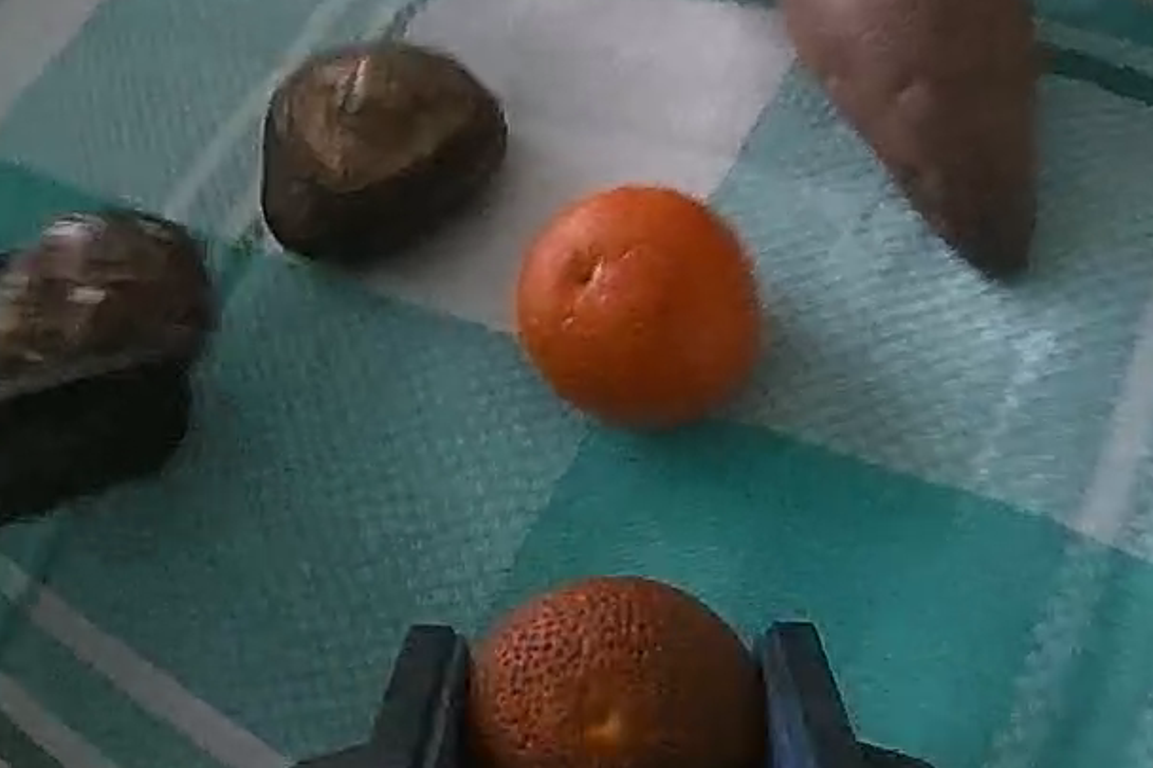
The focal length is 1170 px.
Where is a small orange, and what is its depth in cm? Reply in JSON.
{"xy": [634, 302], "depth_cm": 14.7}
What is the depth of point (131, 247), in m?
0.15
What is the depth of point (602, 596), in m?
0.12
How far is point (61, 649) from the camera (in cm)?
17.1
